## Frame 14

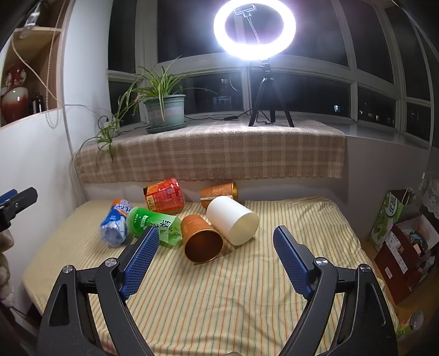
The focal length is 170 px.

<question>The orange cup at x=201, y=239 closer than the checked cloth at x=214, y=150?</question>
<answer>yes</answer>
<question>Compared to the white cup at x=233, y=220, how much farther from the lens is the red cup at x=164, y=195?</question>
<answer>Roughly 10.6 cm farther from the camera.</answer>
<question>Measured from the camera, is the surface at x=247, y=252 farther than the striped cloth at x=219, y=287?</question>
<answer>yes</answer>
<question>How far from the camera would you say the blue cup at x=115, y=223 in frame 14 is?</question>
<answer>The camera is 30.5 cm from the blue cup at x=115, y=223 in frame 14.</answer>
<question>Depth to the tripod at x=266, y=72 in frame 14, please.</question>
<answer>Looks like 39.0 cm.</answer>
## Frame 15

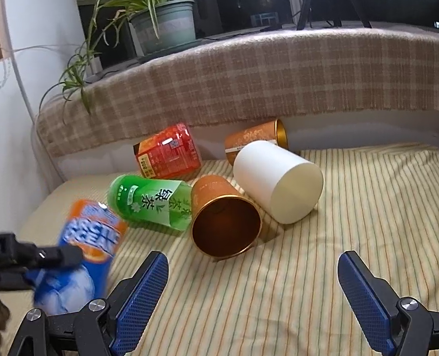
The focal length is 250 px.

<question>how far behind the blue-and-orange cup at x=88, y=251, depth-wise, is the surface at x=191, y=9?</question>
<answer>Looks like 26.6 cm.</answer>
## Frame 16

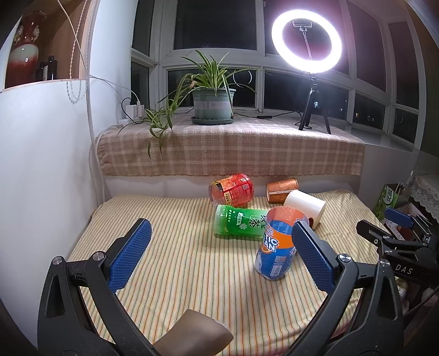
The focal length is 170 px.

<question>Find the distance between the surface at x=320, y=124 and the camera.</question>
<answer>It's roughly 66.3 cm from the lens.</answer>
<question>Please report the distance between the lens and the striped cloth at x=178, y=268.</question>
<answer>Estimated at 26.9 cm.</answer>
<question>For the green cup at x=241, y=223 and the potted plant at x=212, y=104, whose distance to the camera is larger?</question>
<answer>The potted plant.</answer>
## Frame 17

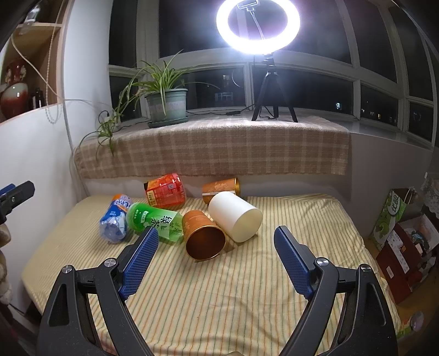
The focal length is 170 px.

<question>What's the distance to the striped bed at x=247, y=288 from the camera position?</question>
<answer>The camera is 21.6 cm from the striped bed at x=247, y=288.</answer>
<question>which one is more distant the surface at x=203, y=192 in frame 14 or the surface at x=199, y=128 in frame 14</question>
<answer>The surface at x=199, y=128 in frame 14 is the more distant one.</answer>
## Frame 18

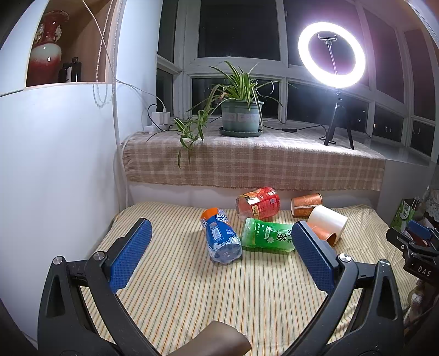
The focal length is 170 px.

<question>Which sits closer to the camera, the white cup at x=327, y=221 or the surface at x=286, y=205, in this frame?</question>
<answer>I'd say the white cup at x=327, y=221.</answer>
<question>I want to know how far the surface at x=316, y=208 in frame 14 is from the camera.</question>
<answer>It's 36.6 cm away.</answer>
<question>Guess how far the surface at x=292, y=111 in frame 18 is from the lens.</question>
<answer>The depth is 106.0 cm.</answer>
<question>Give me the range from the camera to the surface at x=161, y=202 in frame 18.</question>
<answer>Estimated at 51.8 cm.</answer>
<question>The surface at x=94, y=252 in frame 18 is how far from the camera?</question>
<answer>The surface at x=94, y=252 in frame 18 sits about 33.3 cm away.</answer>
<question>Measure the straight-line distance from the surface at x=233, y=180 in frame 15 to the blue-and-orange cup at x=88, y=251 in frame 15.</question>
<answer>About 23.1 cm.</answer>
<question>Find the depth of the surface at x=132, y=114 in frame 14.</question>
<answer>Somewhere near 100.6 cm.</answer>
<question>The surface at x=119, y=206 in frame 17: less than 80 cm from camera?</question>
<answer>yes</answer>
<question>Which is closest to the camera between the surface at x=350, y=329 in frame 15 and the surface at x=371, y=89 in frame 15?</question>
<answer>Going with the surface at x=350, y=329 in frame 15.</answer>
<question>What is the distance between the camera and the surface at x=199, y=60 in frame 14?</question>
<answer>Estimated at 89.1 cm.</answer>
